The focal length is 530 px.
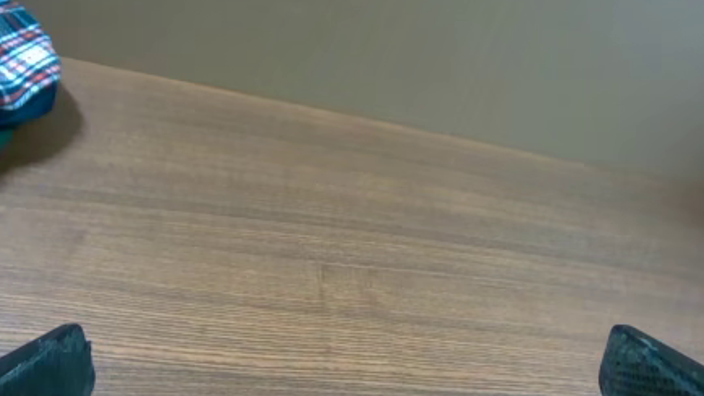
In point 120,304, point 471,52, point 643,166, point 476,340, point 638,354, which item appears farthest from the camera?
point 643,166

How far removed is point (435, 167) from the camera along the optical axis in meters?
0.579

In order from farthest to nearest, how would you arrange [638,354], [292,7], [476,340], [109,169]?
[292,7] > [109,169] > [476,340] > [638,354]

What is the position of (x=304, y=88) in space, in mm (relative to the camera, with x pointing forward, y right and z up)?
(611, -56, 129)

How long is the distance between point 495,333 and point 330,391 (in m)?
0.141

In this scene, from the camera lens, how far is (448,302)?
1.299 ft

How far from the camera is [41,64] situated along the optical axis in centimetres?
41.2

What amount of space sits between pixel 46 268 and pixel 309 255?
17.1 cm

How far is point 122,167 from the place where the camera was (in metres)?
0.419

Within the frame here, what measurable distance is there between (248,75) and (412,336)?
36.8 centimetres

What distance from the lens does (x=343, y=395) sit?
304 mm

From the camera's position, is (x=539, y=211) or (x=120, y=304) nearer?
(x=120, y=304)

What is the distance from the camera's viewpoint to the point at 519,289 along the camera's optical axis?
0.435m

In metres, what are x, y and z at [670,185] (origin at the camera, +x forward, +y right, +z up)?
(0.743, 0.452, 0.018)

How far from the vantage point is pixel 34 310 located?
29.0 centimetres

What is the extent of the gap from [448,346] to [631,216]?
37.8 cm

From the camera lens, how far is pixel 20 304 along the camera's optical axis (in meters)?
0.292

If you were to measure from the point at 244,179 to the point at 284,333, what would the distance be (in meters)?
0.168

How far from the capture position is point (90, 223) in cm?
35.7

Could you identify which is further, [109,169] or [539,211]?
[539,211]

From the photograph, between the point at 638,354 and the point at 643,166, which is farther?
the point at 643,166

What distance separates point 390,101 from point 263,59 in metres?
0.159

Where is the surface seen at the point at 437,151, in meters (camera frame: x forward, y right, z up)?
(0.618, 0.100, 0.055)
